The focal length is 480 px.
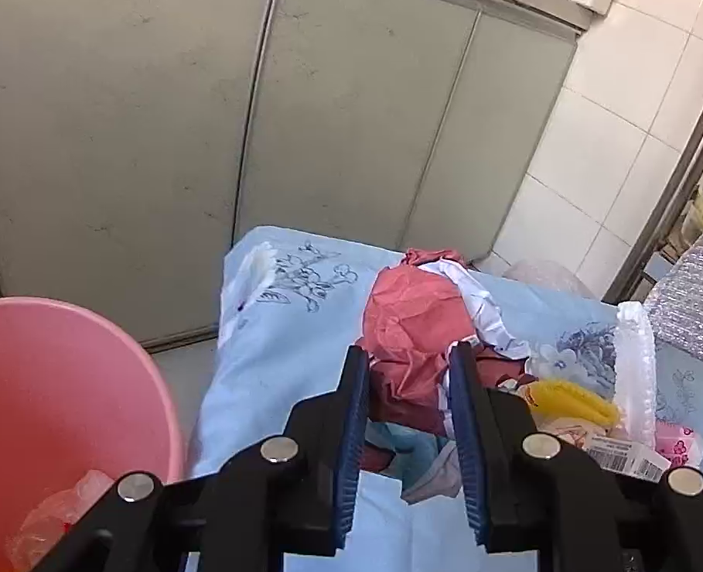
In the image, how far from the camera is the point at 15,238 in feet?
1.77

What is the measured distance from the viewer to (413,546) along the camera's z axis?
0.23 m

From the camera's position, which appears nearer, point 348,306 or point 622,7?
point 348,306

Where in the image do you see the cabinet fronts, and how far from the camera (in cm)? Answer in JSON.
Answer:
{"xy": [121, 133], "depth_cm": 54.9}

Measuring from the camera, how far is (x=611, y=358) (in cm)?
39.7

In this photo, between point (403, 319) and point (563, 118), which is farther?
point (563, 118)

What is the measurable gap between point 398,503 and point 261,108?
1.852 feet

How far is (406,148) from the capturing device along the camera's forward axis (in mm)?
859

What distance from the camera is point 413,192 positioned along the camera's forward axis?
37.61 inches

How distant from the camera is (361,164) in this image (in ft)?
2.71

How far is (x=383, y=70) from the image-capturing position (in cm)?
71.2

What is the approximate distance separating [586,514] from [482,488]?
1.9cm

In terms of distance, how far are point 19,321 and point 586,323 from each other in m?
0.48

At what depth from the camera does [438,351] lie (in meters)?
0.13

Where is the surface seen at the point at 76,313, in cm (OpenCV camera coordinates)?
(-18.8, 2.2, 28.7)

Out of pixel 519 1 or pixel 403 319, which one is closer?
pixel 403 319

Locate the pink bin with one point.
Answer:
[17,443]

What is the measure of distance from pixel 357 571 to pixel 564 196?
1.08m

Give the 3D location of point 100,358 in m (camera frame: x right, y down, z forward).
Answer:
(-0.174, 0.053, 0.294)
